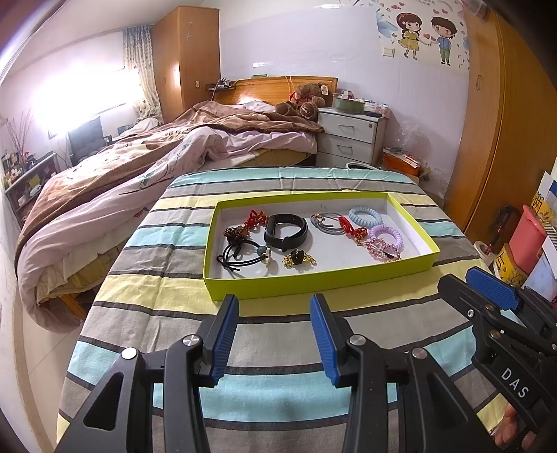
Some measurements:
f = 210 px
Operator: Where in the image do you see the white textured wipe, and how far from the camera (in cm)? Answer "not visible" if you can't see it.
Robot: not visible
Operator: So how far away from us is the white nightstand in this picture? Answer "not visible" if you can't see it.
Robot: 115.3 centimeters
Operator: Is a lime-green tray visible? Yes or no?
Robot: Yes
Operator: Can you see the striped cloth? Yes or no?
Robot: Yes
